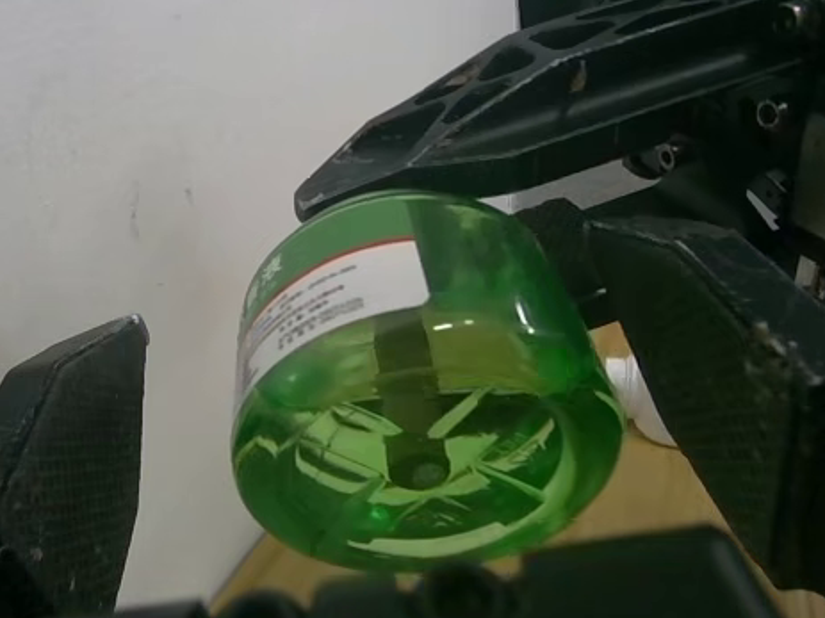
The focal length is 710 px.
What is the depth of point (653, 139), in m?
0.107
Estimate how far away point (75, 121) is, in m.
0.210
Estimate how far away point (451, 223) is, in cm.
9.6
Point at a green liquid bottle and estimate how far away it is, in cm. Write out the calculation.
Location: (430, 419)
Edges: (237, 382), (606, 382)
Size in the image = 606 − 237 = 369 px
Real size ≈ 4.8 cm
Distance = focal length × real size / size in the image = 710 × 4.8 / 369 = 9.2 cm
